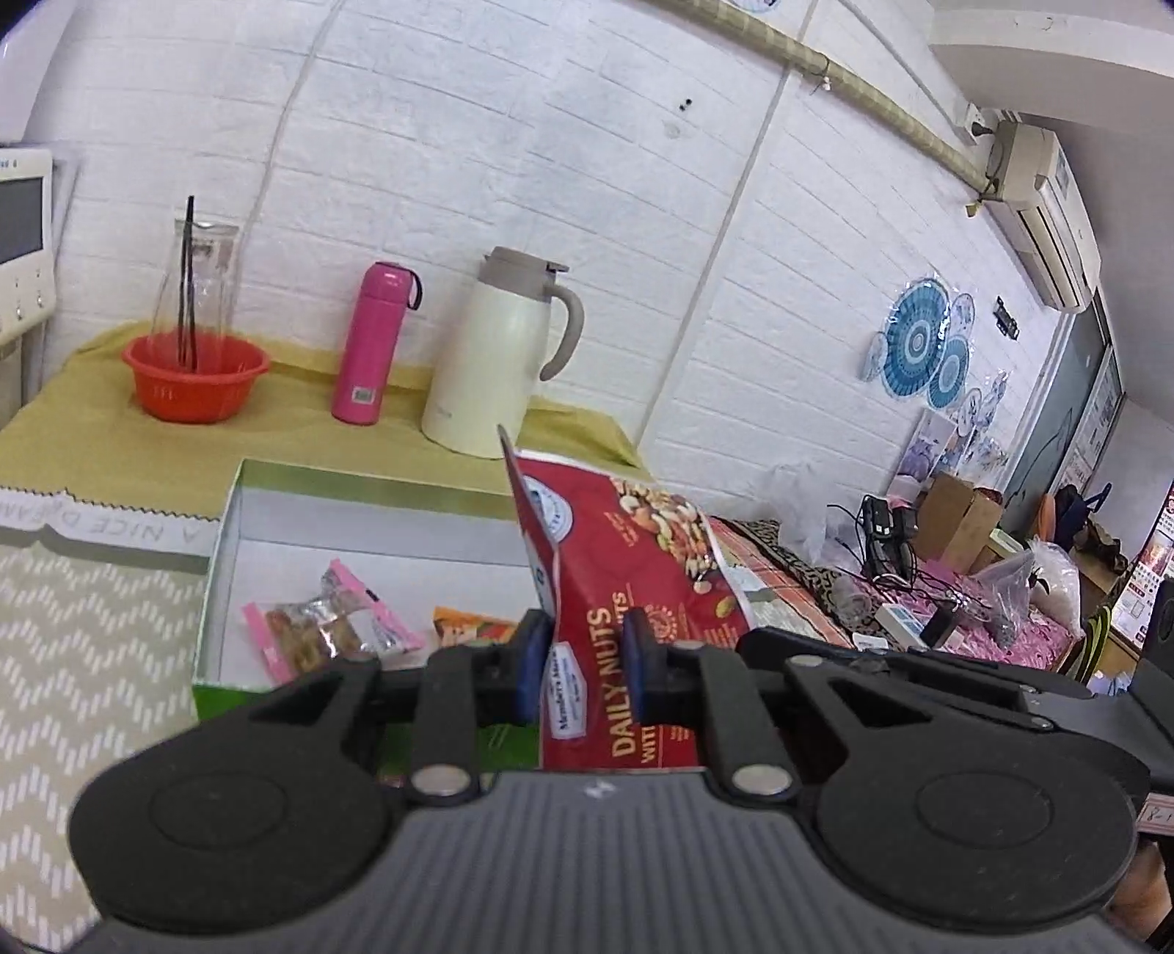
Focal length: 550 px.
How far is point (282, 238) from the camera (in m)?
0.547
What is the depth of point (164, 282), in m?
0.400
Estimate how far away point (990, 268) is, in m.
1.197
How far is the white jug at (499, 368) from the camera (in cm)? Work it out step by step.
Actual size ≈ 26.2 cm
Edges: (461, 452), (549, 261)
Size in the image = √((549 − 461)² + (452 − 261)²) = 210 px
Distance = focal length × actual size ÷ size in the image = 550 × 26.2 ÷ 210 = 68.6 cm
